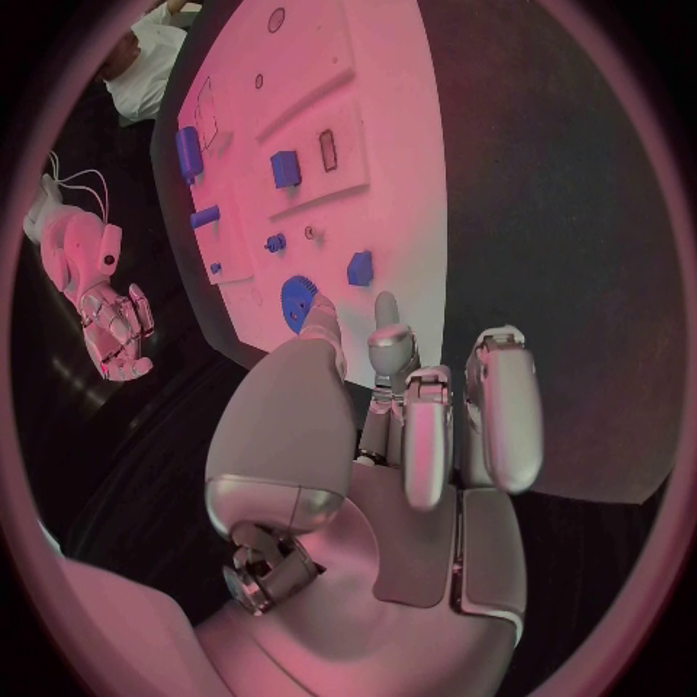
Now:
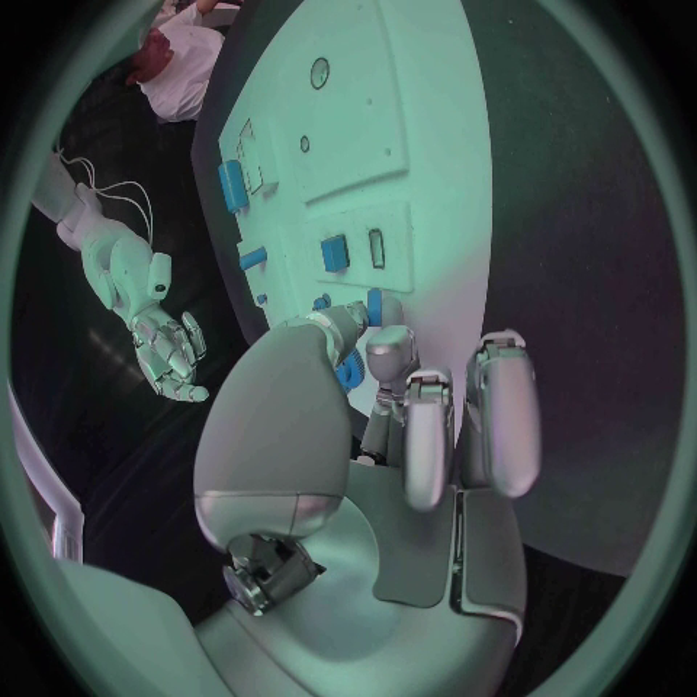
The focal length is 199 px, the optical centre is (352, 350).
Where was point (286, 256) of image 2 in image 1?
[239, 207]
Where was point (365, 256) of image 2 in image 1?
[316, 163]
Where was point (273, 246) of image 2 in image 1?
[226, 201]
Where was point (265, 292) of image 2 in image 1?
[218, 260]
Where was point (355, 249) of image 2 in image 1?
[306, 160]
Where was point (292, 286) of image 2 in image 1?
[246, 241]
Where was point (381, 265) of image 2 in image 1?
[333, 166]
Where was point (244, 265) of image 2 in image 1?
[195, 222]
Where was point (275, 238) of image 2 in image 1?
[228, 192]
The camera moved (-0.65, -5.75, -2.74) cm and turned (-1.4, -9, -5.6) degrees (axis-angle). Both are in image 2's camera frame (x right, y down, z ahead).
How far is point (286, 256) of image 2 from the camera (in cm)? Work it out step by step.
Match in image 1: (239, 207)
Lens distortion: too large to triangulate
Depth ≈ 23.5 cm
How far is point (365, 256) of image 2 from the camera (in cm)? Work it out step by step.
Match in image 1: (316, 163)
Lens distortion: too large to triangulate
Depth ≈ 14.9 cm
